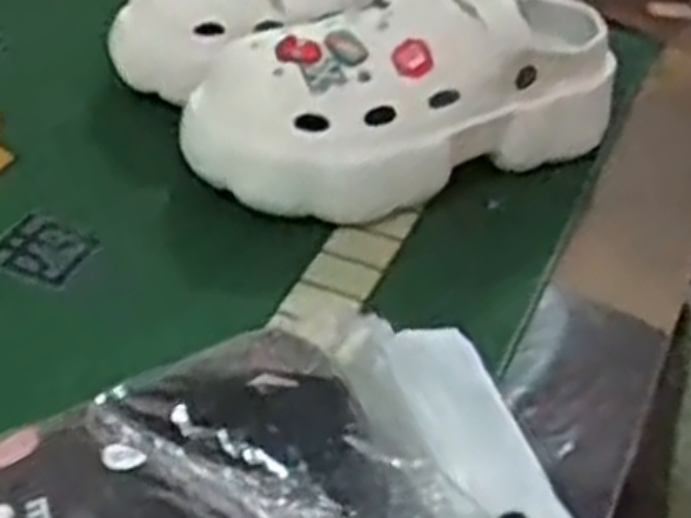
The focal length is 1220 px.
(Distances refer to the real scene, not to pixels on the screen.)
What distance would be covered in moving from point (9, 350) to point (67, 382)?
0.126 feet

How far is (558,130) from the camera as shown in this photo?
797 mm

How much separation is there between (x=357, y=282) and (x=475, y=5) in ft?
0.578

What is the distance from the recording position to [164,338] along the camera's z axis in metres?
0.651

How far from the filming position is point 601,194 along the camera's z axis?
81.1 cm

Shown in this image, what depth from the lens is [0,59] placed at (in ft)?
2.778

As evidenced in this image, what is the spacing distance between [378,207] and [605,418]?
7.38 inches

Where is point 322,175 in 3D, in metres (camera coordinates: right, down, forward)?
(-0.014, -0.048, 0.723)

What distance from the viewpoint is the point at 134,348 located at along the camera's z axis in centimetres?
63.8

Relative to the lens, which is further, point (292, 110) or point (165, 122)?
point (165, 122)

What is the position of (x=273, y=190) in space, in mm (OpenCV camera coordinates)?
(-43, -40, 728)

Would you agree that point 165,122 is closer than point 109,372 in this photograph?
No

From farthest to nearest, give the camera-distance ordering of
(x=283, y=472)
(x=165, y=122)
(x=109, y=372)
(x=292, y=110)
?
(x=165, y=122), (x=292, y=110), (x=109, y=372), (x=283, y=472)

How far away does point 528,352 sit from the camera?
0.686 m

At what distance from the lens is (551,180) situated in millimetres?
811

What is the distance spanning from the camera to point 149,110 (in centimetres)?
80.2

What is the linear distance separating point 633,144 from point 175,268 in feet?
1.062

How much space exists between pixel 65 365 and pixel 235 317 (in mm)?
100

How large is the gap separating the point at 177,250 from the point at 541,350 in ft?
0.707

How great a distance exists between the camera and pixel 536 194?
80.3 cm

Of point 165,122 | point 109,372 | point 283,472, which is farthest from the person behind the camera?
point 165,122

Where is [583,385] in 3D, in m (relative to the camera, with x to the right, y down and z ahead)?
(0.127, 0.068, 0.656)

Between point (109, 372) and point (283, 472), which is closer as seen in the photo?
point (283, 472)
